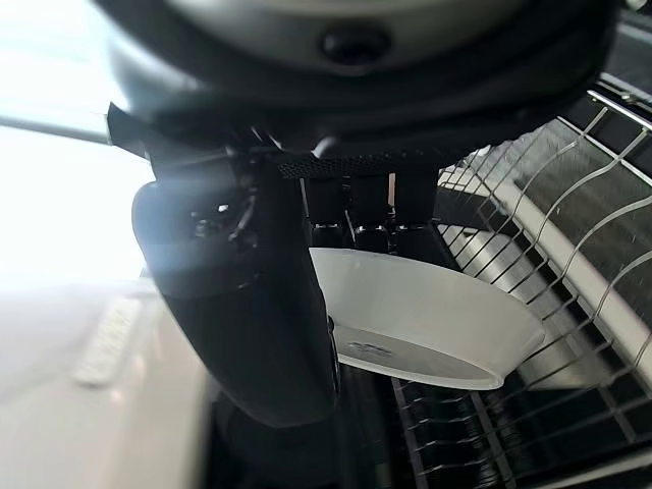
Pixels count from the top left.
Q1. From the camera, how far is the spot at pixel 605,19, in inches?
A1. Roughly 1.7 in.

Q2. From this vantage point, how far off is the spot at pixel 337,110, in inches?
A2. It's roughly 1.9 in from the lens.

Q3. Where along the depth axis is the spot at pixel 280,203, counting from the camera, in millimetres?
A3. It's roughly 65 mm from the lens.

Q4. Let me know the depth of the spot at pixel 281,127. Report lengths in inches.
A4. Around 2.0 in.

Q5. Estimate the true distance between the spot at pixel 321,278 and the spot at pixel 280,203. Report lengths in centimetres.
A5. Close to 5.6 cm.

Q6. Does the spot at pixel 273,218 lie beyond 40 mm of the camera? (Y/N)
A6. Y

